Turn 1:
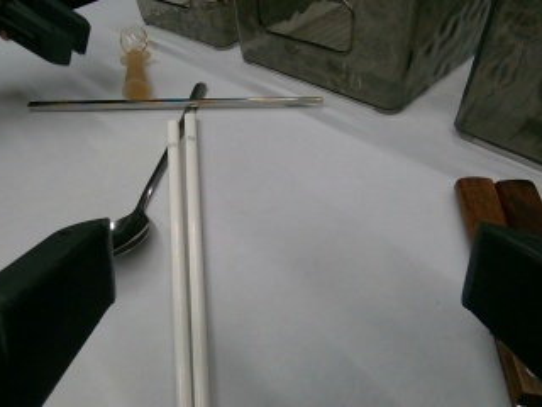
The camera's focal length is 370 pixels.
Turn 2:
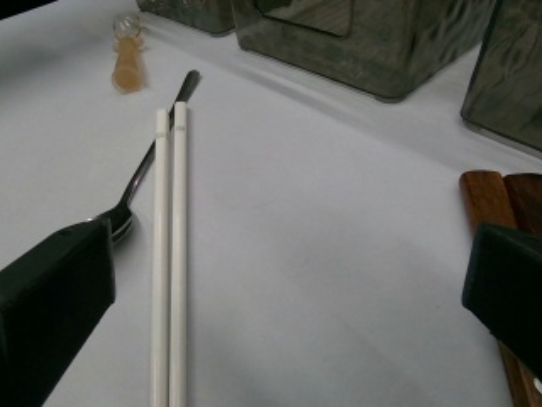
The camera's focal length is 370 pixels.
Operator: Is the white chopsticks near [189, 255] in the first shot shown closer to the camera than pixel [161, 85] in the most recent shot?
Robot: Yes
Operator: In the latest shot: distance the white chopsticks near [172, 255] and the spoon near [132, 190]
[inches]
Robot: 2.0in
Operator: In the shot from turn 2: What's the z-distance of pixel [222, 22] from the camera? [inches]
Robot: 12.2in
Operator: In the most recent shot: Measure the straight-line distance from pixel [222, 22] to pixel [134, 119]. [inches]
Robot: 5.1in
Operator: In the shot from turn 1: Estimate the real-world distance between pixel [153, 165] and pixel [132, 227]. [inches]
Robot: 2.5in
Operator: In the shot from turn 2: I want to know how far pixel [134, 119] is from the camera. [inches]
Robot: 9.6in
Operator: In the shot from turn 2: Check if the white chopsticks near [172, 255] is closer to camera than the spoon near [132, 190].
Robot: Yes
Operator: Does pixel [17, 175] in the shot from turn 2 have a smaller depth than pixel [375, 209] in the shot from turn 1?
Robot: No
